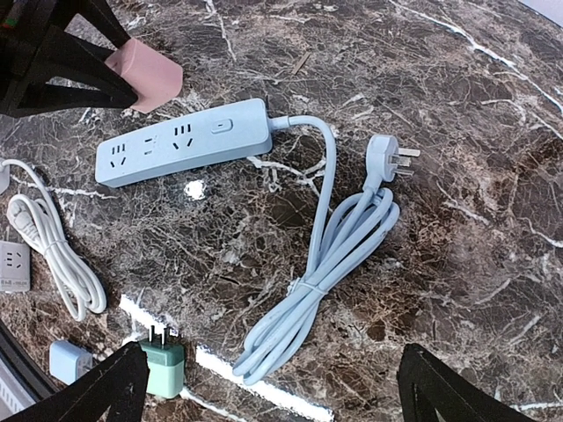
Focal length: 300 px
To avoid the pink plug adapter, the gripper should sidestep right.
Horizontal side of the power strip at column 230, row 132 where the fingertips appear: right
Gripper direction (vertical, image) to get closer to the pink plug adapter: up.
